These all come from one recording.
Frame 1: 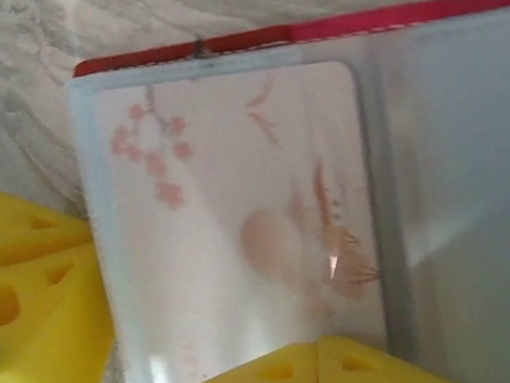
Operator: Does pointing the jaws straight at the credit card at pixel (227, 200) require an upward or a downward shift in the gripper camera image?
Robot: In the wrist camera frame, the gripper points at the credit card at pixel (227, 200) by going up.
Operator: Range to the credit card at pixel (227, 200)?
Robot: The distance between the lens and the credit card at pixel (227, 200) is 9.9cm.
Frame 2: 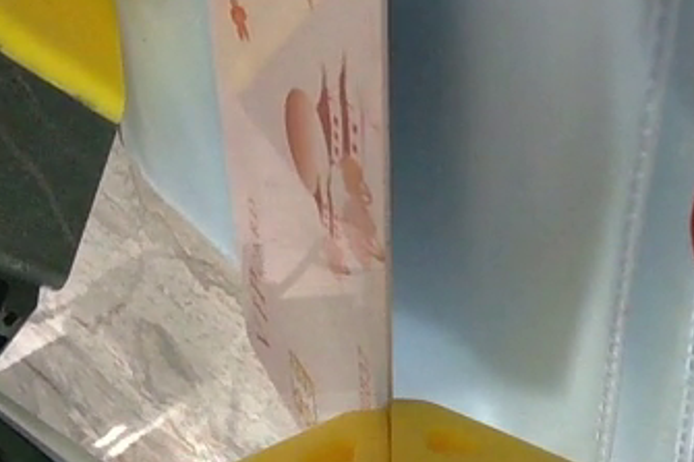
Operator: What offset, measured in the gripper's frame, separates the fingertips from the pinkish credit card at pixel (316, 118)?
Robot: The end effector reaches the pinkish credit card at pixel (316, 118) with its fingertips after moving 0.9cm to the left, 3.2cm up and 2.2cm forward.
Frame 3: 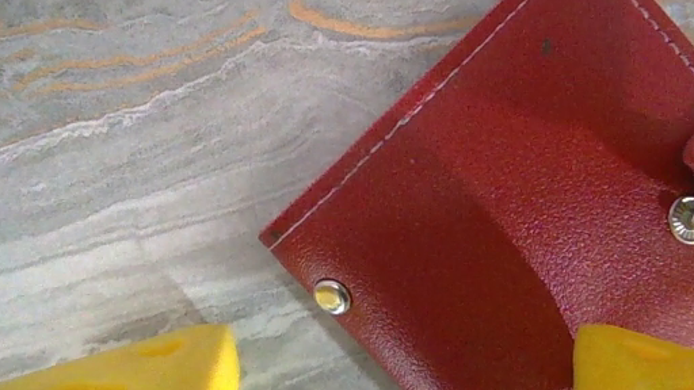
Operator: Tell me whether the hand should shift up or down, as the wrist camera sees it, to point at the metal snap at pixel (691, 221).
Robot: Judging by the wrist camera, the tool tip reaches alignment with the metal snap at pixel (691, 221) by moving up.
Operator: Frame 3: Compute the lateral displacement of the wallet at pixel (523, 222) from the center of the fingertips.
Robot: Seen from the wrist camera, the wallet at pixel (523, 222) is offset from the fingertips by 2.1cm to the right.
